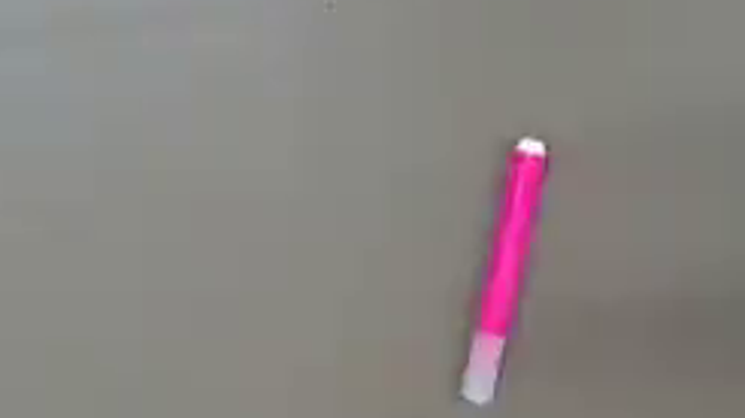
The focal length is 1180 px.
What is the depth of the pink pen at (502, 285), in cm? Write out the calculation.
Real size ≈ 13.3 cm
Endpoints: (476, 404), (534, 140)
Size in pixels = √((534 - 476)² + (404 - 140)²) = 270 px
Distance = focal length × real size / size in pixels = 1180 × 13.3 / 270 = 58.1 cm
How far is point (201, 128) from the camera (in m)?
0.575
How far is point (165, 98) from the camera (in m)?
0.573
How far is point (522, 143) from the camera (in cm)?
56.2
